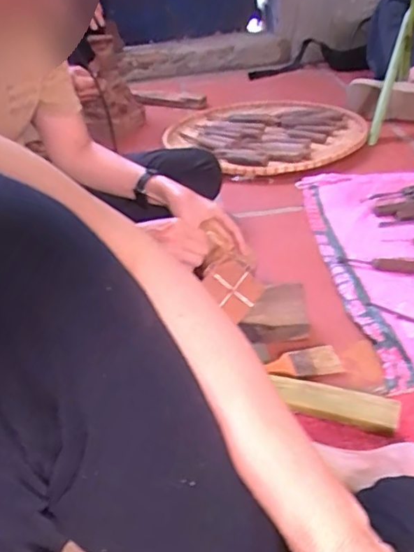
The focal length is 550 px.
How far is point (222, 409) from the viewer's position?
0.302m

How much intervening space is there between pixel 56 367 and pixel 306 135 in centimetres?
122.1

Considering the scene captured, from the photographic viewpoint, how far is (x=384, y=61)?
147.5 centimetres

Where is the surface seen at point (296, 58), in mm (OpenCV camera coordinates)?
(283, -687, 1757)

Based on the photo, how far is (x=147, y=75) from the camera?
181.2 cm

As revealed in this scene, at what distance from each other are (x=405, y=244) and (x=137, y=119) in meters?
0.824

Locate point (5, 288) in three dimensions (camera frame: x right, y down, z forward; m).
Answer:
(-0.071, 0.005, 0.196)

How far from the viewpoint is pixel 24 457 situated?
0.680ft

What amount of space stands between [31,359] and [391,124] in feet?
4.250

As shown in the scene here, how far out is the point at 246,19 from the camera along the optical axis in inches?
70.21

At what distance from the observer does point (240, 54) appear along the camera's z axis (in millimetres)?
1769

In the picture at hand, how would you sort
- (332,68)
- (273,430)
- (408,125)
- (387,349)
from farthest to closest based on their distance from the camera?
1. (332,68)
2. (408,125)
3. (387,349)
4. (273,430)

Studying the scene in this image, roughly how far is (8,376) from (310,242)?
0.800 metres

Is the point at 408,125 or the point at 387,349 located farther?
the point at 408,125

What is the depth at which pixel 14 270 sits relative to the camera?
201 mm

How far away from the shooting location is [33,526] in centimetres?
24.0

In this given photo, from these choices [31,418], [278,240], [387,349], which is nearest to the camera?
[31,418]

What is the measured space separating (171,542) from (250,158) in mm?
1040

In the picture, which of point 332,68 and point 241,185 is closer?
point 241,185

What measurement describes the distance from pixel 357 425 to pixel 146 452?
0.429 metres

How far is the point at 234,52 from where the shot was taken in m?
1.777

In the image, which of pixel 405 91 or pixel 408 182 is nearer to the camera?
pixel 408 182

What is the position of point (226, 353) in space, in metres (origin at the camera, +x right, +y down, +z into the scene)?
(0.011, 0.045, 0.311)
